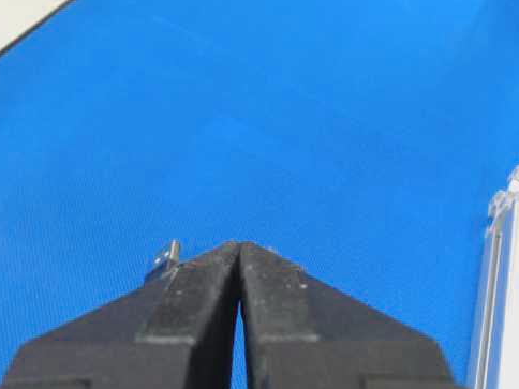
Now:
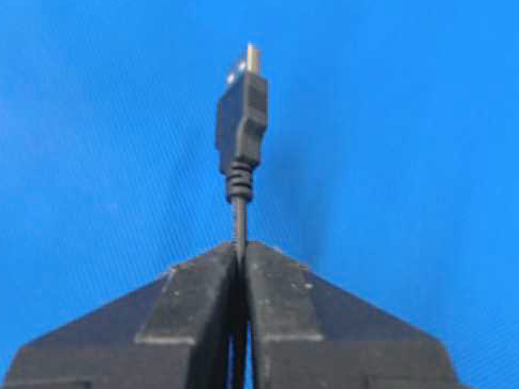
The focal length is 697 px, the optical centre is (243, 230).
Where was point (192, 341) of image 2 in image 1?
on the gripper
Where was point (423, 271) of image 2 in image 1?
out of view
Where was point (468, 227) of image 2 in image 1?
hidden
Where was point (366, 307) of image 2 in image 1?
on the gripper
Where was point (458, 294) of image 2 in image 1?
out of view
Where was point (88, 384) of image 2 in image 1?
on the gripper
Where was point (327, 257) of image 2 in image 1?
out of view
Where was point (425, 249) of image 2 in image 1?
out of view
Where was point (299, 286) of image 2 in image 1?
on the gripper
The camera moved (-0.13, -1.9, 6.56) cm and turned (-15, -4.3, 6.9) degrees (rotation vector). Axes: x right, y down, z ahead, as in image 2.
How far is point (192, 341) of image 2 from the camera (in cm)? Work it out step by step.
Same point in image 1: it moves with the camera, so can't triangulate
Estimated depth ≈ 9.7 cm
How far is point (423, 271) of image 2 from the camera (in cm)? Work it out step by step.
Same point in image 1: out of view, so can't triangulate
Estimated depth ≈ 19.5 cm
